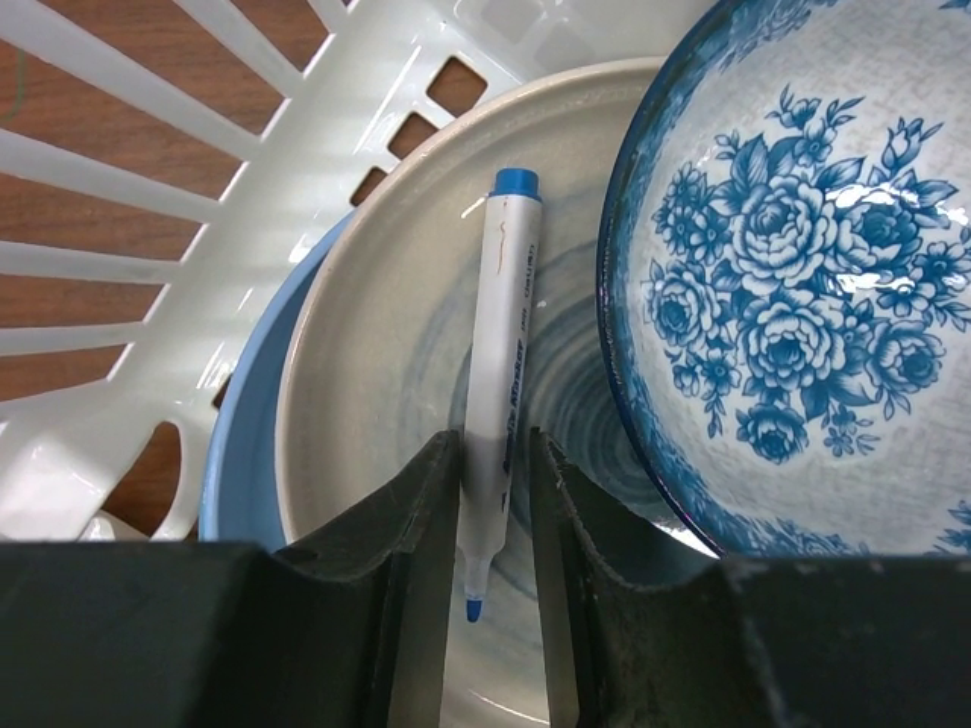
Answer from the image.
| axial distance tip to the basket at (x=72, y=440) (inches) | 0.5 |
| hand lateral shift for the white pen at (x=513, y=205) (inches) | right by 0.2 |
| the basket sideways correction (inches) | left by 4.8 |
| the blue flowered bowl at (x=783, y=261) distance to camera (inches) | 5.6 |
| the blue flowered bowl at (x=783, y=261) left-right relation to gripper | right |
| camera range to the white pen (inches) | 5.3 |
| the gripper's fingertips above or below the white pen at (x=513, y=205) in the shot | below |
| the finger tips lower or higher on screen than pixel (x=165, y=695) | higher |
